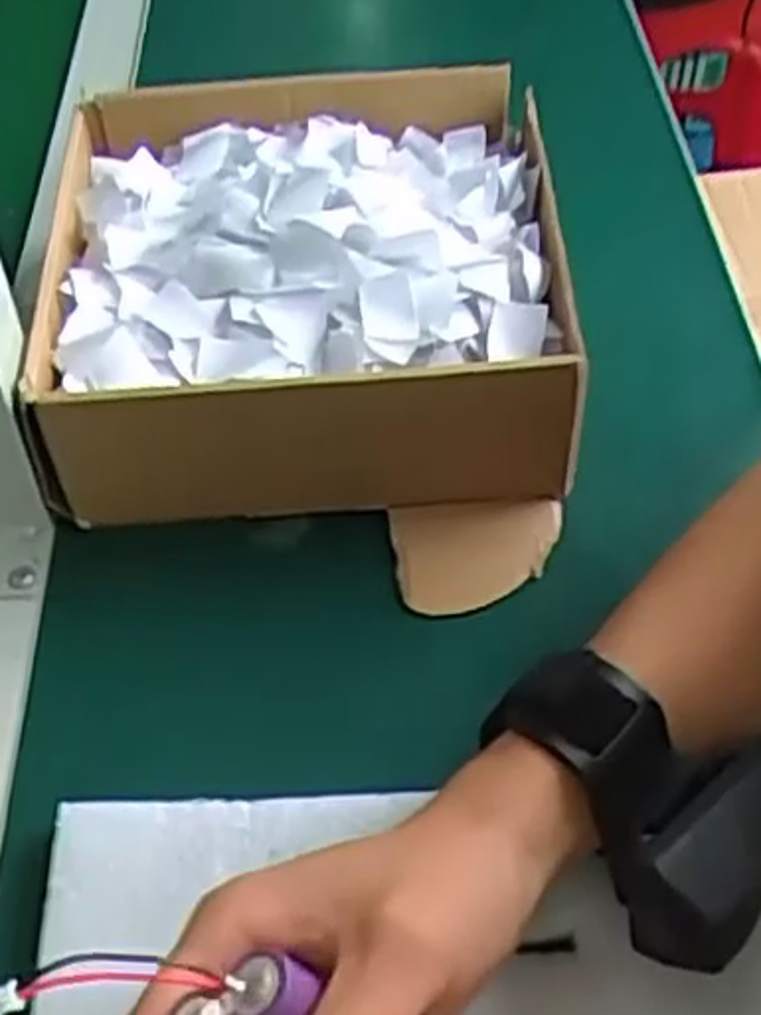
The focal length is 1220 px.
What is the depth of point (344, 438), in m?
0.474
